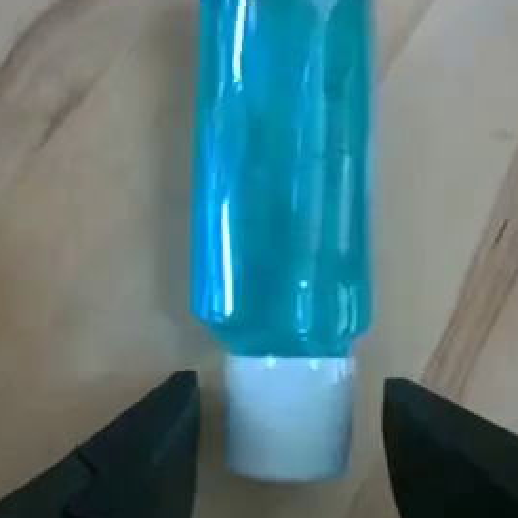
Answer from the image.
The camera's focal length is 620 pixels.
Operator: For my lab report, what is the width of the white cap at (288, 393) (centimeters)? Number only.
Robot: 2.1
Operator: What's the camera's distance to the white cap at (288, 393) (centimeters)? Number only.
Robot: 9.8
